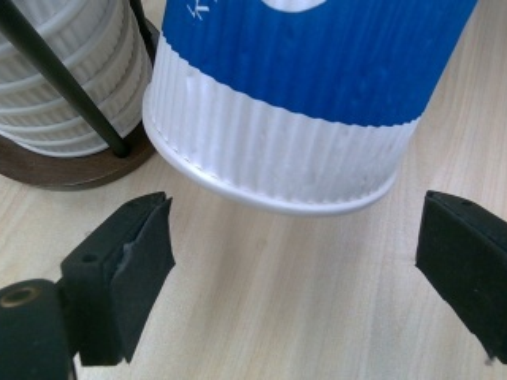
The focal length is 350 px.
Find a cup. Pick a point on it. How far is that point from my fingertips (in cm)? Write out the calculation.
Where the fingertips would meet: at (291, 213), depth: about 11.4 cm
Cup: at (298, 102), depth: about 6.5 cm
Ahead = object depth - fingertip depth = 6.5 - 11.4 = -4.9 cm
Right of the fingertips: about -0.3 cm
Down from the fingertips: about -2.4 cm
Total distance = sqrt(ahead^2 + right^2 + down^2) = sqrt((-4.9)^2 + (-0.3)^2 + (-2.4)^2) = 5.5 cm
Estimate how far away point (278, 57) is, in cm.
6.1
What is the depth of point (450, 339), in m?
0.176
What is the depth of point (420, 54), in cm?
6.5
